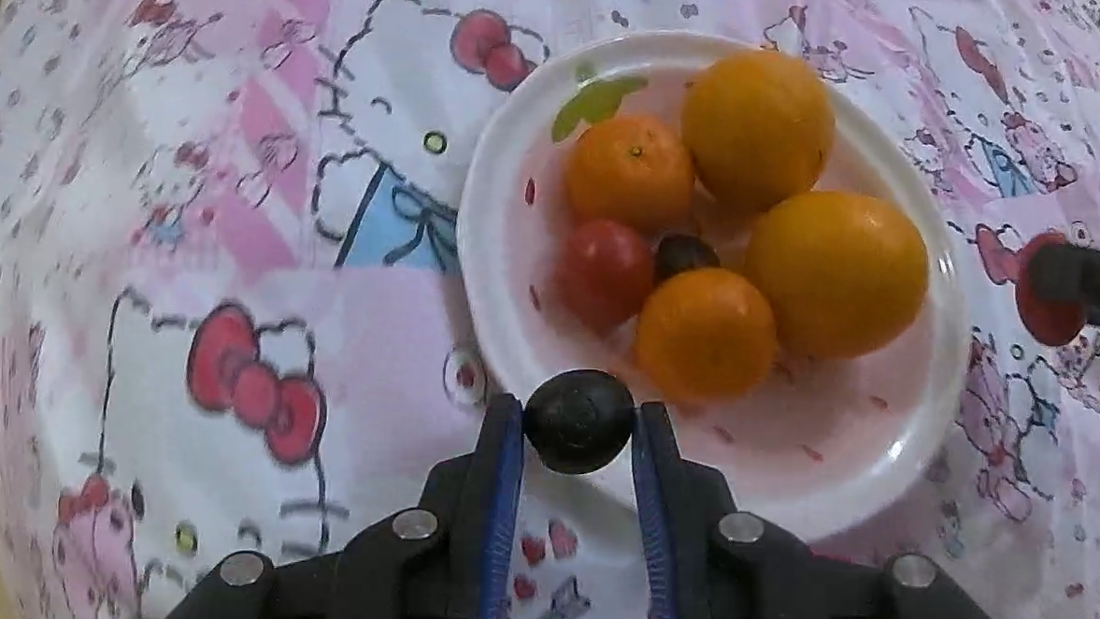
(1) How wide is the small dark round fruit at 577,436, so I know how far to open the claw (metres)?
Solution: ~0.024 metres
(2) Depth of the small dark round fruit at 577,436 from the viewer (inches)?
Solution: ~4.6 inches
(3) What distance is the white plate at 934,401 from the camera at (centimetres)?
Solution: ~17.8 centimetres
